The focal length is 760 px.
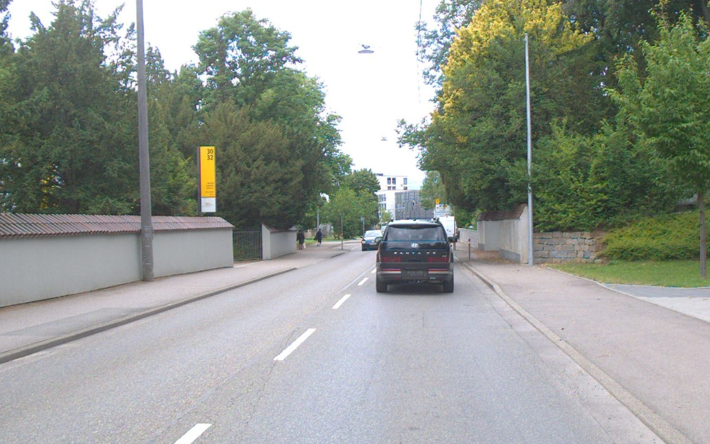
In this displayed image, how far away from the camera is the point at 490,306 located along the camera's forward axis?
16102mm

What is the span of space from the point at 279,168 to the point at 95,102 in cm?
2211

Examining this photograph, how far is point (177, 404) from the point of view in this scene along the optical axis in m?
6.89

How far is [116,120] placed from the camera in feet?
80.3

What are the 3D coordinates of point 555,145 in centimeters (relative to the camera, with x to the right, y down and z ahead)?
(743, -271, 2803)

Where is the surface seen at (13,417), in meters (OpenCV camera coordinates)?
(-2.92, 1.60, 6.69)

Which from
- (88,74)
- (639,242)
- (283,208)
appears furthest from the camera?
(283,208)

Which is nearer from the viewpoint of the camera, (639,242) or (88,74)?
(88,74)

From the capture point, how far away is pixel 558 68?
1180 inches

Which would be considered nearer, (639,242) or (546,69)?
(639,242)

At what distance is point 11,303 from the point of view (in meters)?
16.0

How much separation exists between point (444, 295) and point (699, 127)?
713 cm

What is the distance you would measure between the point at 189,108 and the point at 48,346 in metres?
36.6

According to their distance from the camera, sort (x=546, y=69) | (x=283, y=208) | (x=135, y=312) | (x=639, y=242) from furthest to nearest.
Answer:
1. (x=283, y=208)
2. (x=546, y=69)
3. (x=639, y=242)
4. (x=135, y=312)

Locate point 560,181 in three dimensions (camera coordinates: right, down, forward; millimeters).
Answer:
(7475, -1408, 27471)

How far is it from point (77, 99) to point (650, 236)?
65.0 ft

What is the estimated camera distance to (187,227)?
2850cm

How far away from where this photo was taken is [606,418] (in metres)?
6.28

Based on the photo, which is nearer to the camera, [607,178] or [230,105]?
[607,178]

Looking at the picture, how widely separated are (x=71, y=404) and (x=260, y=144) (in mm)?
36872

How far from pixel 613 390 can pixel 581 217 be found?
20.9 m

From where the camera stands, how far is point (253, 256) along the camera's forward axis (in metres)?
43.2

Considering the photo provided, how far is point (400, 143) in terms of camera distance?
35485 mm
